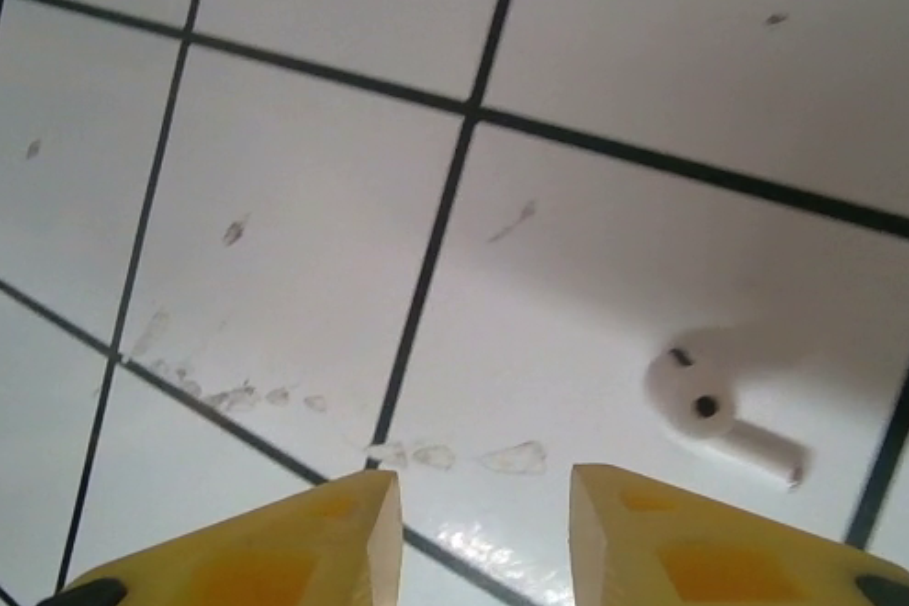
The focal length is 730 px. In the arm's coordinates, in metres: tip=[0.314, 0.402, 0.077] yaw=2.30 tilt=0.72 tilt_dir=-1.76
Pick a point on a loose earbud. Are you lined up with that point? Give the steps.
Loose earbud: pixel (709, 404)
Spot straight below the gripper: (630, 427)
Gap right in the picture ≈ 0.016 m
Gap up in the picture ≈ 0.004 m
Picture right, in the arm's axes = (cos(yaw), sin(yaw)) = (cos(2.30), sin(2.30)) = (-0.666, 0.746)
Picture up, in the arm's axes = (-sin(yaw), cos(yaw)) = (-0.746, -0.666)
Move = gap right * picture right + gap up * picture up = 0.016 * (-0.666, 0.746) + 0.004 * (-0.746, -0.666) = (-0.014, 0.009) m
Goal = tip + move = (0.314, 0.402) + (-0.014, 0.009) = (0.300, 0.411) m
Distance to move = sqrt((-0.014)^2 + 0.009^2) = 0.017 m
Lined up (within 0.02 m)? 0.017 < 0.02, so yes
